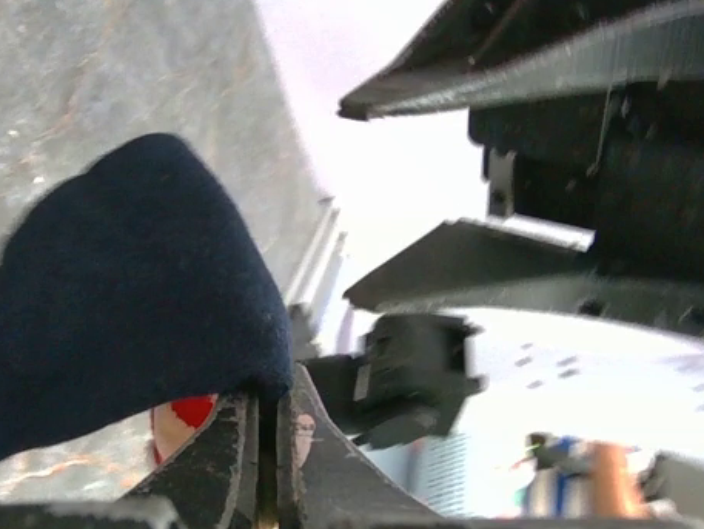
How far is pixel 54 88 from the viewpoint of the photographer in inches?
13.05

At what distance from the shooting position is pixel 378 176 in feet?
2.466

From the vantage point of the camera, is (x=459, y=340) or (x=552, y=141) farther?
(x=459, y=340)

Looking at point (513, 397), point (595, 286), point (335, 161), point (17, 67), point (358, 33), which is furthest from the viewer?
point (335, 161)

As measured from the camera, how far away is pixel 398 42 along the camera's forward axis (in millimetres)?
677

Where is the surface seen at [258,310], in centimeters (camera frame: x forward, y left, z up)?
(12.4, 1.8, -0.9)

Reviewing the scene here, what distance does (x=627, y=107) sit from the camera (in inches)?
9.17

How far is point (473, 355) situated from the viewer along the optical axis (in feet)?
1.515

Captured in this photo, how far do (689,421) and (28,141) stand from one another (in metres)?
0.436

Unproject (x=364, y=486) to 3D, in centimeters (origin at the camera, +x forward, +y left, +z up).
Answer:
(8.1, -0.1, -2.7)

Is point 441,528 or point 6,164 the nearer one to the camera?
point 441,528

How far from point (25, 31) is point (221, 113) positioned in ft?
0.690

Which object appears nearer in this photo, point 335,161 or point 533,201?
point 533,201

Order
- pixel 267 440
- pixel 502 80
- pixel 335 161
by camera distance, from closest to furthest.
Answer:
pixel 267 440
pixel 502 80
pixel 335 161

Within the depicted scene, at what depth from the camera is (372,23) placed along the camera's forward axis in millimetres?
672

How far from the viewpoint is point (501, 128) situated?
255mm

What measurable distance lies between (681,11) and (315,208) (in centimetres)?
53.2

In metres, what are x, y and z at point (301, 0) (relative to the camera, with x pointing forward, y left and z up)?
(0.668, 0.052, 0.261)

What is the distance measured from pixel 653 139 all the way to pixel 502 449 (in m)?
0.756

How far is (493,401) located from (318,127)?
0.383 metres

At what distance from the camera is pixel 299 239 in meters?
0.640

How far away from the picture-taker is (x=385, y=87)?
0.641ft

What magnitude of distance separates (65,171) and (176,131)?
0.130m
